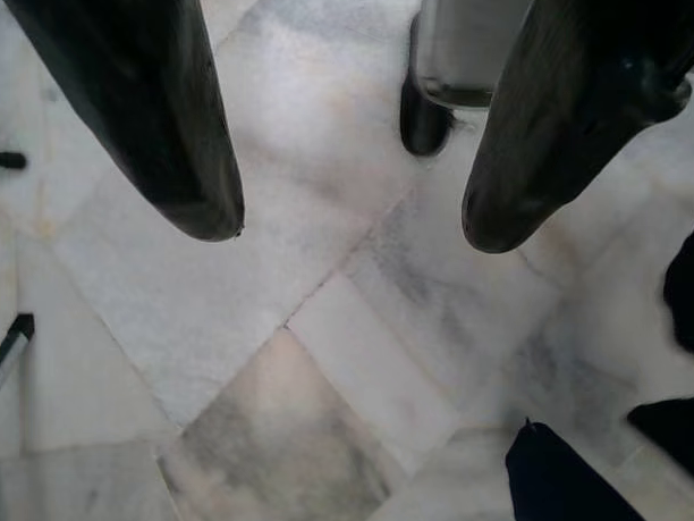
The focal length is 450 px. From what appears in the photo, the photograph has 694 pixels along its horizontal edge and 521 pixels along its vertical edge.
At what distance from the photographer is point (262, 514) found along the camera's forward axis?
2.272ft

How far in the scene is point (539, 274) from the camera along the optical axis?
0.658 metres

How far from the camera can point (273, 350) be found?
0.663 m

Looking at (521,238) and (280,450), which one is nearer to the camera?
(521,238)

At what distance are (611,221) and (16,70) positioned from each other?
84.8 centimetres

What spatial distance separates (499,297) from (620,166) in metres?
0.254

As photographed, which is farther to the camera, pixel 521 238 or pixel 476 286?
pixel 476 286

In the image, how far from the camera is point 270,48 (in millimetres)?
613

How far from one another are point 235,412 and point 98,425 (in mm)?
207

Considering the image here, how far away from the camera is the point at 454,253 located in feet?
2.144

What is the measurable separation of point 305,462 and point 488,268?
39.8 centimetres

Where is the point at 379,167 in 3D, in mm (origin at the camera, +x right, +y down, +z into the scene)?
(45, -129, 638)

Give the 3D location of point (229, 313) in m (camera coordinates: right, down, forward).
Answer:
(-0.169, 0.077, 0.656)

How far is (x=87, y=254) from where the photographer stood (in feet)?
2.112

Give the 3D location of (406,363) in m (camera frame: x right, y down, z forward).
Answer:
(0.088, 0.152, 0.669)

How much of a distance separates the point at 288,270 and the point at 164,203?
56.7 centimetres

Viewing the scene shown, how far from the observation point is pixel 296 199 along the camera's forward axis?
641mm

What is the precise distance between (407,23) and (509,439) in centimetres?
61.4

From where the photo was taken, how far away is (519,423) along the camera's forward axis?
68.1 cm

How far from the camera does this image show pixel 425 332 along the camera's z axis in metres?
0.664

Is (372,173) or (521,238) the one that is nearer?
(521,238)
